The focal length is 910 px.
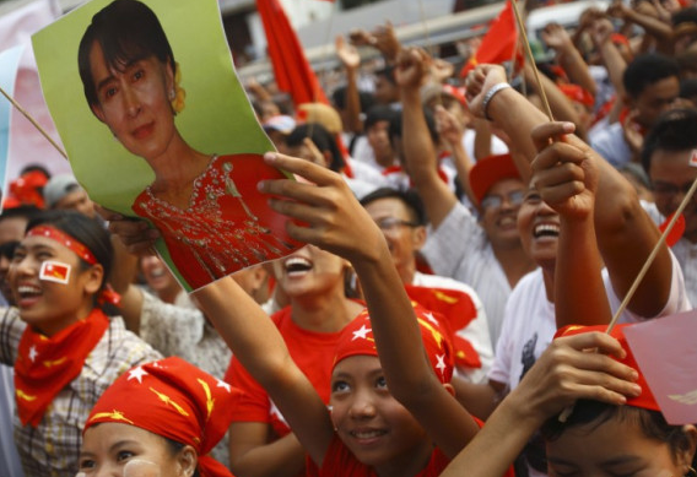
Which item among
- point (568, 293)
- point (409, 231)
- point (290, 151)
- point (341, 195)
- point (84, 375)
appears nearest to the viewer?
point (341, 195)

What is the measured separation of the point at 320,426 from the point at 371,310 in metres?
0.65

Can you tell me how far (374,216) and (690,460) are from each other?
1998 millimetres

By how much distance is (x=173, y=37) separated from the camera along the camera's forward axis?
1.59 m

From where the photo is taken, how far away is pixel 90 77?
5.81ft

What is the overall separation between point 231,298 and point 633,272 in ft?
3.34

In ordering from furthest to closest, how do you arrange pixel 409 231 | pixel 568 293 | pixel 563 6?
1. pixel 563 6
2. pixel 409 231
3. pixel 568 293

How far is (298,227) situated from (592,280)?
78cm

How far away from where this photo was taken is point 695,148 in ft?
11.5

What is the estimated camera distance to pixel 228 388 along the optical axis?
2.68m

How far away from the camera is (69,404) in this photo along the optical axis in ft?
10.3

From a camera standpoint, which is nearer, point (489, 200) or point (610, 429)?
point (610, 429)

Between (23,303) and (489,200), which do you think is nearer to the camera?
(23,303)

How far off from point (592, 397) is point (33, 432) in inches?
86.8

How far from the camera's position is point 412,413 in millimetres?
2073

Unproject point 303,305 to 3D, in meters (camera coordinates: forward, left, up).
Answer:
(3.17, 0.16, -0.24)

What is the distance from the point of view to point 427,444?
2378 millimetres

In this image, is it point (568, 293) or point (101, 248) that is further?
point (101, 248)

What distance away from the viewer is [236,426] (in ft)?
9.79

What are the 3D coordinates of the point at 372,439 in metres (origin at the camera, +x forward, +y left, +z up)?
(2.27, -0.06, -0.50)

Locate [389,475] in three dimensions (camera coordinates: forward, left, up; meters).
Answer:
(2.35, -0.11, -0.61)

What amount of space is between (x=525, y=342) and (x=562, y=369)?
1114 millimetres

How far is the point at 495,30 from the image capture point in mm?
4966
